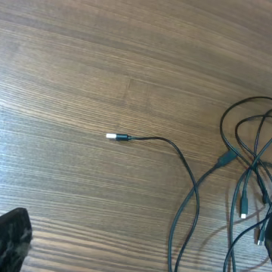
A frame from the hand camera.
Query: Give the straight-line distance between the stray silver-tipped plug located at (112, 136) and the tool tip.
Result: About 261 mm.
